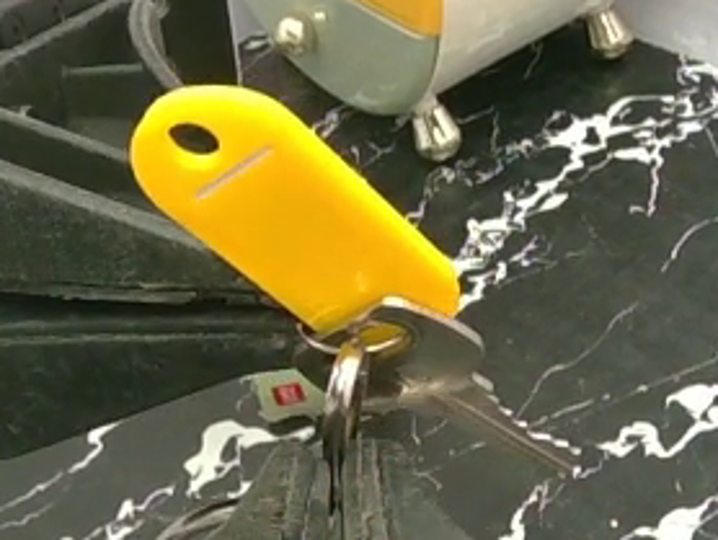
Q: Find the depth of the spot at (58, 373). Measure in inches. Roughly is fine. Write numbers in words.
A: six inches
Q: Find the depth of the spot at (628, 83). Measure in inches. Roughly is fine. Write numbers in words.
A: twenty-three inches
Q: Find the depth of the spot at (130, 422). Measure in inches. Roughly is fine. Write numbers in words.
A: eighteen inches
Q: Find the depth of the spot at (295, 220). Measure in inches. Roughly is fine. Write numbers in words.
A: five inches
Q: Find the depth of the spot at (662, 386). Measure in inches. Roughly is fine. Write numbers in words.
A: sixteen inches
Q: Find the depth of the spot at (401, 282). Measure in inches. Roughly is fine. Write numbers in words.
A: five inches
